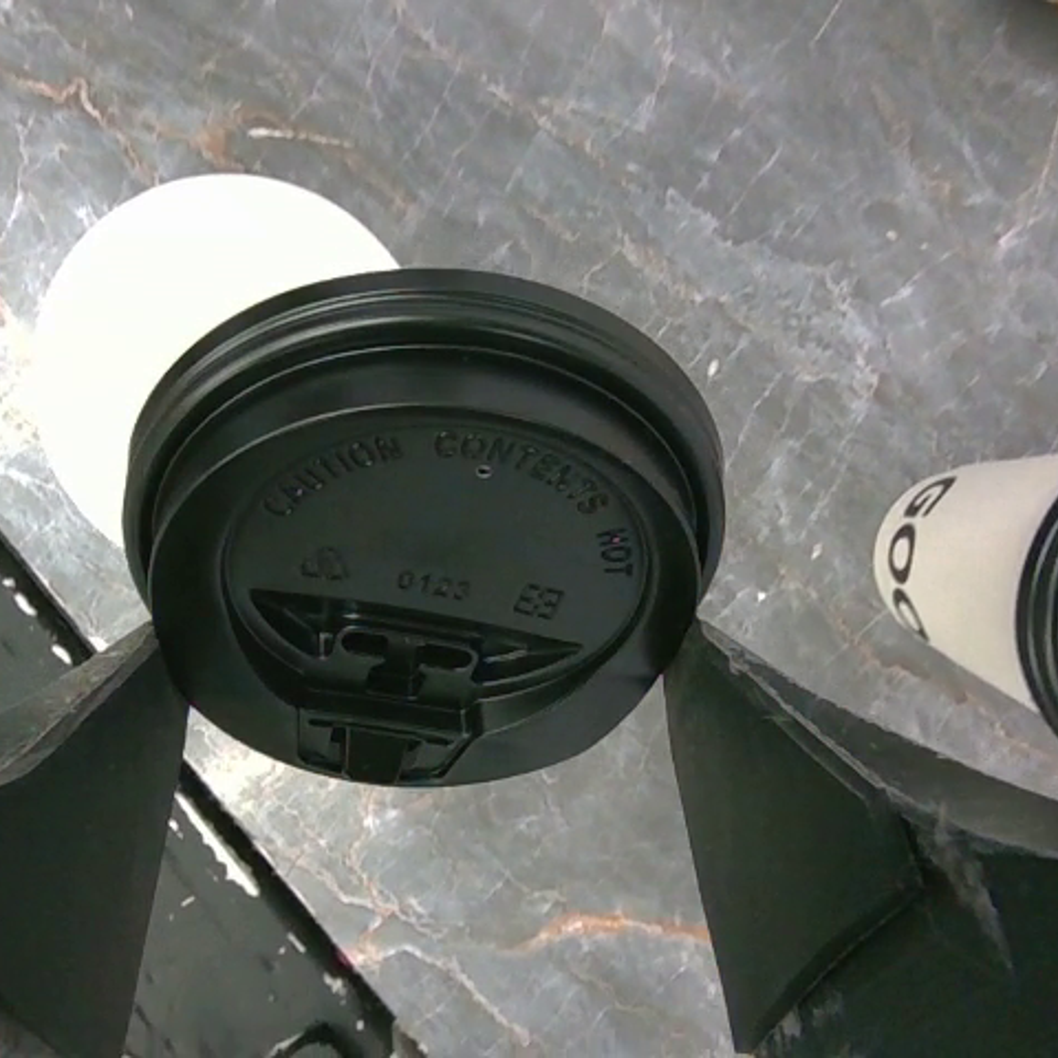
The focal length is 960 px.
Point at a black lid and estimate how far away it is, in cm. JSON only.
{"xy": [426, 483], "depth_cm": 11.6}
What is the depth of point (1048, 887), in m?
0.056
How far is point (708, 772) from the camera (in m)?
0.124
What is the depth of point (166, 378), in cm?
12.0
